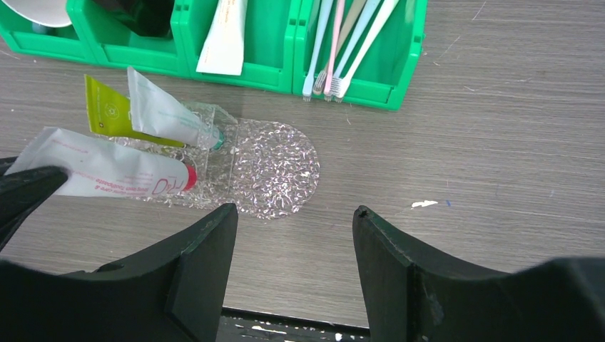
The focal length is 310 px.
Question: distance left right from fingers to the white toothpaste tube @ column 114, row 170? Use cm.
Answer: 11.4 cm left, roughly.

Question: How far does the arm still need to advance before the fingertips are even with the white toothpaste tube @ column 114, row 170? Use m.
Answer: The white toothpaste tube @ column 114, row 170: 0.046 m.

